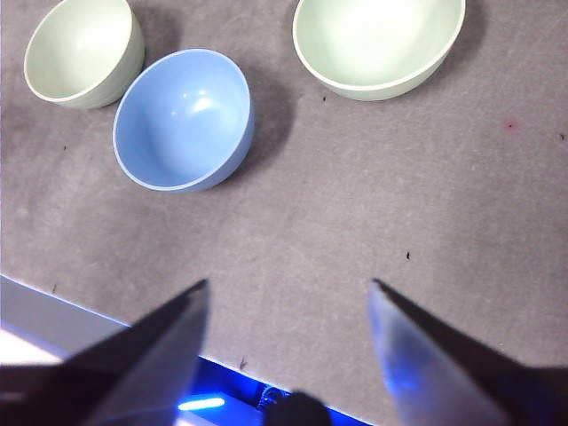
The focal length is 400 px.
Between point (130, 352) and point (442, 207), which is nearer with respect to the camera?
point (130, 352)

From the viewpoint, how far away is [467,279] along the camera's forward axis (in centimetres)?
30.7

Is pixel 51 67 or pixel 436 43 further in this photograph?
pixel 51 67

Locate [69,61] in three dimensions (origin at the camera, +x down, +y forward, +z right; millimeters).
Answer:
(-177, 474, -261)

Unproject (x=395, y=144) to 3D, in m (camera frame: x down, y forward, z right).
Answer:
(-0.059, 0.352, 0.092)

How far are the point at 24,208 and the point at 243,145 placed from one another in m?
0.290

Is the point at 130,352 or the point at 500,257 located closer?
the point at 130,352

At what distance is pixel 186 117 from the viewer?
0.418 m

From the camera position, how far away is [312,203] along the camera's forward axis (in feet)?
1.179

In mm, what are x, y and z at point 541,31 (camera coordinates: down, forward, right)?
(-153, 340, 213)

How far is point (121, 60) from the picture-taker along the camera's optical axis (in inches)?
15.88

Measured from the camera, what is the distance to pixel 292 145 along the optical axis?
382 mm

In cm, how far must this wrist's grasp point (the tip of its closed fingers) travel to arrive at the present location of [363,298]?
20.5

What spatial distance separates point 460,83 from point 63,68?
0.433 metres

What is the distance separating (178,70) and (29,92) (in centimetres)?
25.2

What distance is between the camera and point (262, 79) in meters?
0.414

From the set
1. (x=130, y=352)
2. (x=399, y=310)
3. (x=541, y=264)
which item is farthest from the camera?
(x=541, y=264)

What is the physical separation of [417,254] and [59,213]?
1.236 feet

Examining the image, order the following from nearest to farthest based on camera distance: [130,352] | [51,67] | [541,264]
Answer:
[130,352] < [541,264] < [51,67]

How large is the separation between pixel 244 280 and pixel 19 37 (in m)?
0.489

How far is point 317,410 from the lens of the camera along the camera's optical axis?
93mm

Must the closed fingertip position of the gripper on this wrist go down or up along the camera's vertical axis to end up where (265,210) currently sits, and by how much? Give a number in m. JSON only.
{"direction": "up", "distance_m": 0.027}

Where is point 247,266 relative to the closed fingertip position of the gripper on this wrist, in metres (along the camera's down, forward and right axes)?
(0.024, 0.228, -0.040)

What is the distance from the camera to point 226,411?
0.054 metres

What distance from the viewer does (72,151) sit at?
463mm

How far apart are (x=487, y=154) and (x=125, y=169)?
0.310m

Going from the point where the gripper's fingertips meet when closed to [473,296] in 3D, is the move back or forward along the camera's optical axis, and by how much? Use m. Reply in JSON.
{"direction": "forward", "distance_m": 0.168}
